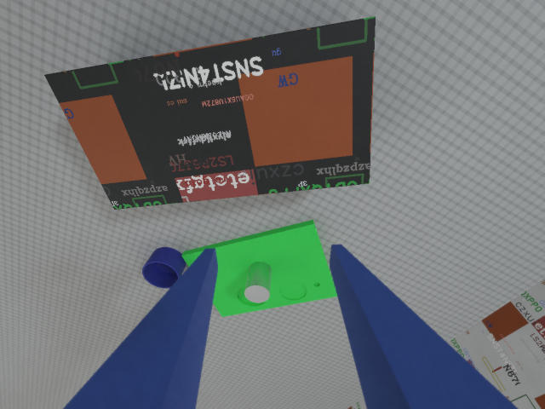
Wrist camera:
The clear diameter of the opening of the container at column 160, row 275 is 4.6 centimetres.
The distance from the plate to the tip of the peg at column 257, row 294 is 4.2 centimetres.
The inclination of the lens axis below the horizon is 59 deg.
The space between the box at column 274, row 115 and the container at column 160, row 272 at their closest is 10.9 centimetres.
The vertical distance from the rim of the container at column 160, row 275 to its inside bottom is 2.7 centimetres.
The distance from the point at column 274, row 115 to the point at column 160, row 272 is 30.1 centimetres.
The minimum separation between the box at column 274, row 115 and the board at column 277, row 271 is 8.4 centimetres.
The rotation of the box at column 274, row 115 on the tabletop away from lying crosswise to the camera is 8 deg.
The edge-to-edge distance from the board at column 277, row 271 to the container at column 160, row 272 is 0.4 centimetres.
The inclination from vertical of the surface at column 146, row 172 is 90 deg.
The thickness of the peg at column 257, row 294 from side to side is 3.1 centimetres.
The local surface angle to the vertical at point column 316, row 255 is 90 deg.
